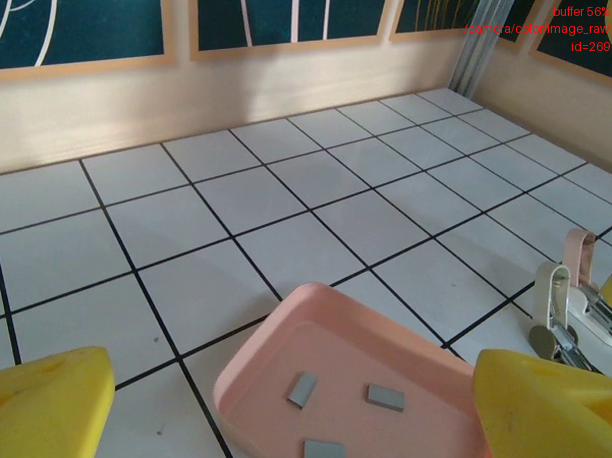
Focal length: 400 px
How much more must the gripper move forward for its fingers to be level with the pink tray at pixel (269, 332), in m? ~0.163 metres
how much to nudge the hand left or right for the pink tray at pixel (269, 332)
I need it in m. left 0.016 metres
